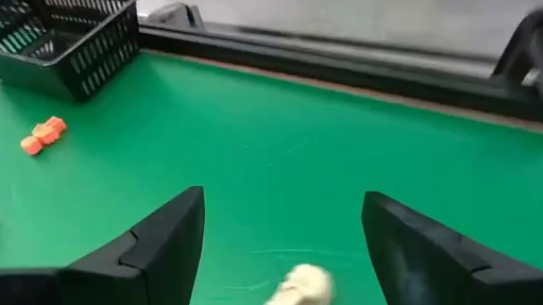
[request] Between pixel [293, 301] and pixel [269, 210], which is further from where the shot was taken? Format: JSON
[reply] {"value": "pixel [269, 210]"}
